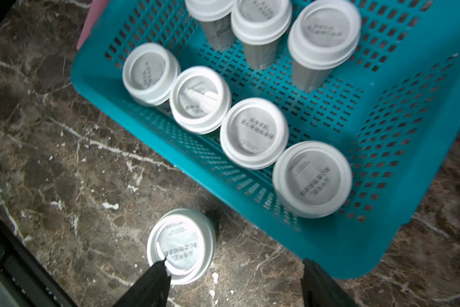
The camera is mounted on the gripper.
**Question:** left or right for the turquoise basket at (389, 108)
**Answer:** right

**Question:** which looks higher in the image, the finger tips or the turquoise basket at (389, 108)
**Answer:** the turquoise basket at (389, 108)

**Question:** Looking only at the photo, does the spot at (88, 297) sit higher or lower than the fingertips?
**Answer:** lower

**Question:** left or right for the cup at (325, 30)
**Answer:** right

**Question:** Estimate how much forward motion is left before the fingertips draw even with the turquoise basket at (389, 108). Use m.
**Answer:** 0.146 meters

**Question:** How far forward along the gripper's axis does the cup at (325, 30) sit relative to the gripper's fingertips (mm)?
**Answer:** 172 millimeters

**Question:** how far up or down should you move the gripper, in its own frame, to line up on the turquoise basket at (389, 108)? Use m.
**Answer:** up by 0.050 meters

